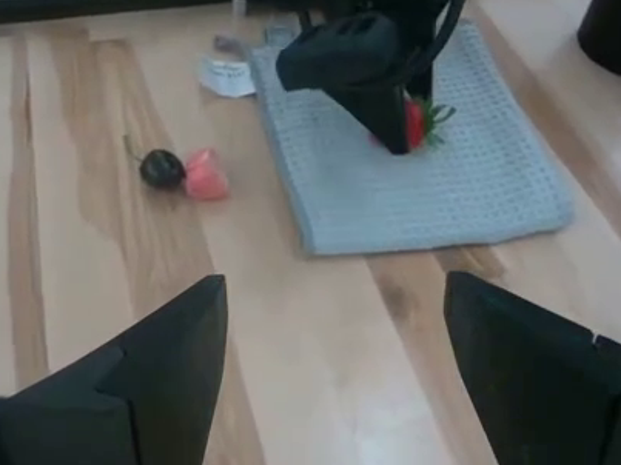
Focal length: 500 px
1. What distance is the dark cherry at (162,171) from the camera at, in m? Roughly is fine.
Its depth is about 0.30 m.
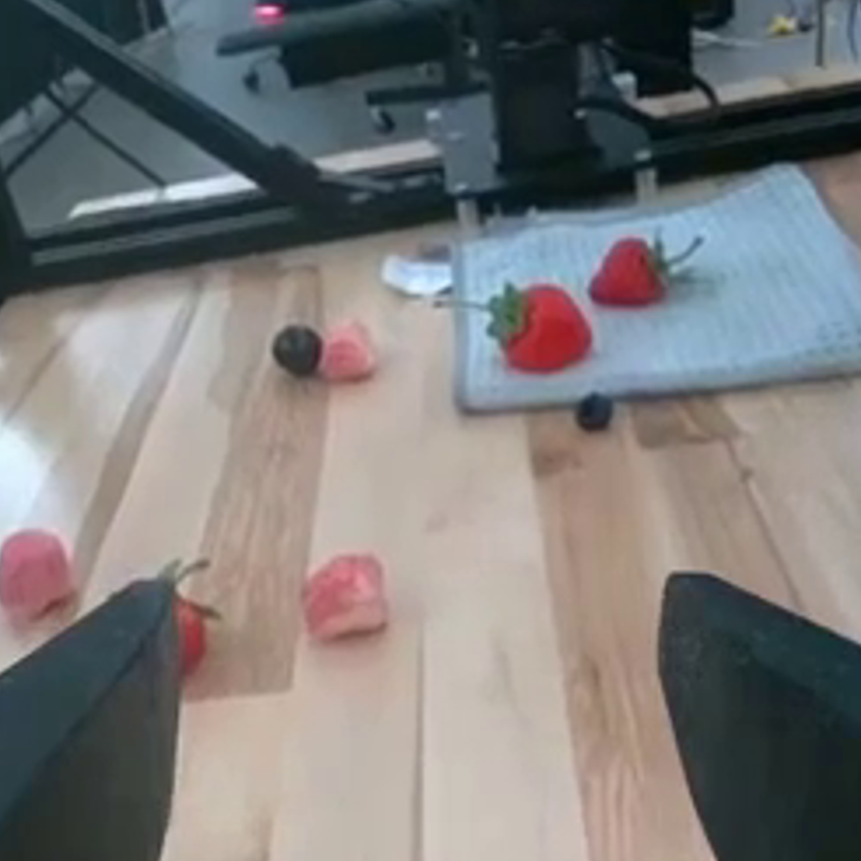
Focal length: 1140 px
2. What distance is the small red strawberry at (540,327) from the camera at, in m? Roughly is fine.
Its depth is about 0.49 m.
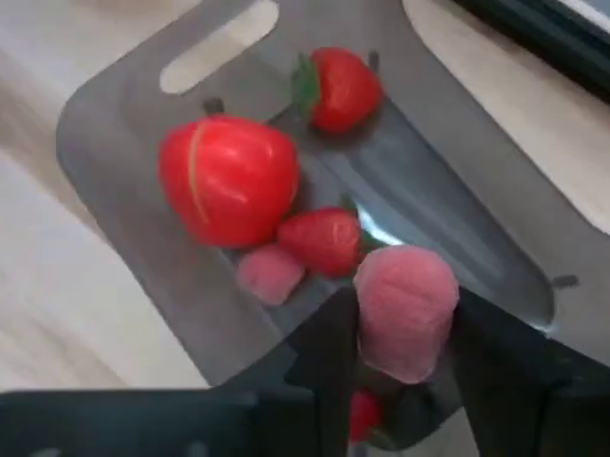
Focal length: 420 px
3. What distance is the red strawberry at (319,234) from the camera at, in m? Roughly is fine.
Its depth is about 0.18 m.
